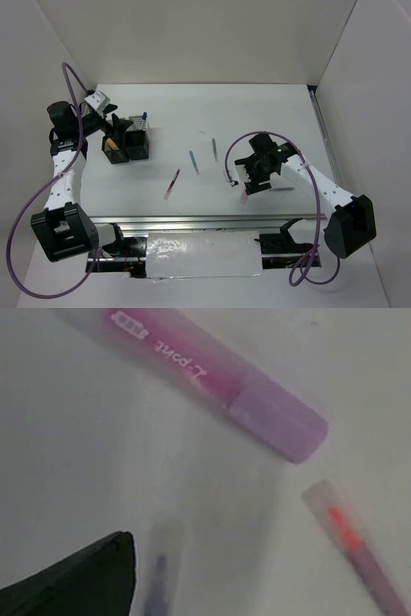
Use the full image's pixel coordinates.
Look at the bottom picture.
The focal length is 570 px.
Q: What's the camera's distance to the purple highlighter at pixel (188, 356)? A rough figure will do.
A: 21 cm.
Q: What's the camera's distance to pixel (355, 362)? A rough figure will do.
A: 23 cm.
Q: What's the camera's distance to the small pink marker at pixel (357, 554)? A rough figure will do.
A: 28 cm.
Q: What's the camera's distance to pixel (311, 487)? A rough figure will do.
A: 26 cm.
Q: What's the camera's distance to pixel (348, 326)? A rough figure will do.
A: 22 cm.
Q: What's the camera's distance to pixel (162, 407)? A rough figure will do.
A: 23 cm.
